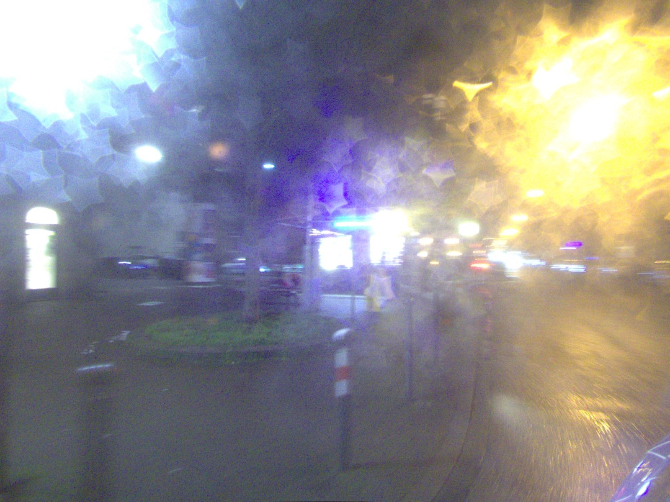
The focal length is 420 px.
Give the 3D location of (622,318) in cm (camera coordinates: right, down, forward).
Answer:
(678, 154, 998)

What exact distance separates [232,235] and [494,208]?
163 feet

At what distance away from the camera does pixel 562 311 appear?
1128cm

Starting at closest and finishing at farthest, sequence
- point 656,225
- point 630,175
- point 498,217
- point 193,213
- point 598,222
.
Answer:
1. point 193,213
2. point 656,225
3. point 630,175
4. point 598,222
5. point 498,217

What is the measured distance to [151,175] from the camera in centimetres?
4223

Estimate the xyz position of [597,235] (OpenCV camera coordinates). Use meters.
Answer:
(34.04, -1.98, 54.49)

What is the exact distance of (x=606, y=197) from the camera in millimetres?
50125

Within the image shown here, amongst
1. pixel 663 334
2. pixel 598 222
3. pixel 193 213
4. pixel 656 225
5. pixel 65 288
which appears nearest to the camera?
pixel 663 334

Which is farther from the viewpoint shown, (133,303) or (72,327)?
(133,303)

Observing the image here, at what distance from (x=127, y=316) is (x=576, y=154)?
75638mm

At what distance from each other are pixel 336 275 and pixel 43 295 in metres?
9.30

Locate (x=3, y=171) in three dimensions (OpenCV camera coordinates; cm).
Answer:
(-888, -204, 1094)

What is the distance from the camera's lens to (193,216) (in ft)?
62.0

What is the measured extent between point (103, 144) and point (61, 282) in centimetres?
456

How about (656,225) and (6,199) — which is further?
(656,225)

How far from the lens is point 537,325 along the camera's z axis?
920cm

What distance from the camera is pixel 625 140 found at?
43.2m

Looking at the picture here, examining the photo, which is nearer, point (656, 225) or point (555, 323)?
point (555, 323)

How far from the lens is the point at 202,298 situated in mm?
13200

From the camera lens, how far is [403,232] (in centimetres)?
1480

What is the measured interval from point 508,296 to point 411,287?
14.4 feet

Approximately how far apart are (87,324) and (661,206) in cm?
4081

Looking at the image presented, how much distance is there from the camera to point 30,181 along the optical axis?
37.8 ft
